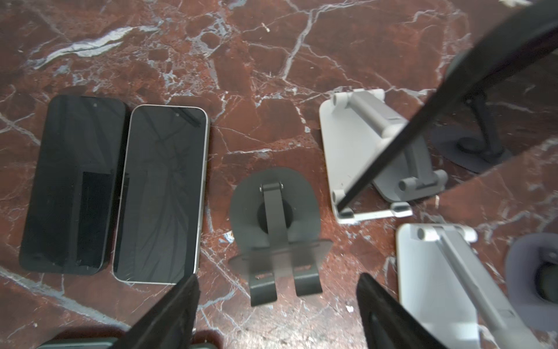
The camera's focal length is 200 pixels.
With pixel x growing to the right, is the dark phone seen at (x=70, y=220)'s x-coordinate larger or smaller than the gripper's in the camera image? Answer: smaller
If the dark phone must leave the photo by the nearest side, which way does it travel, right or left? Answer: left
